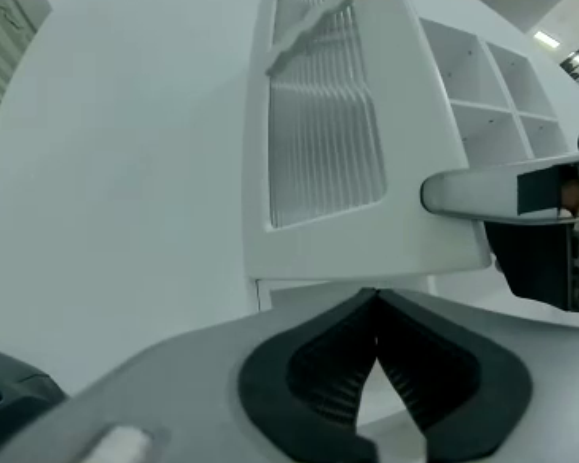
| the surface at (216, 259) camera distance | 60.6 centimeters. |
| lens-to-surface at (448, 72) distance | 60.0 centimeters. |
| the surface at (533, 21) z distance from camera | 178.6 centimeters. |
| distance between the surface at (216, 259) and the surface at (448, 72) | 96.1 centimeters. |
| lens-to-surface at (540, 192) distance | 6.6 centimeters. |
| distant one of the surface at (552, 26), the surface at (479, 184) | The surface at (552, 26). |
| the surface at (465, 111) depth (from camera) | 42.4 centimeters. |
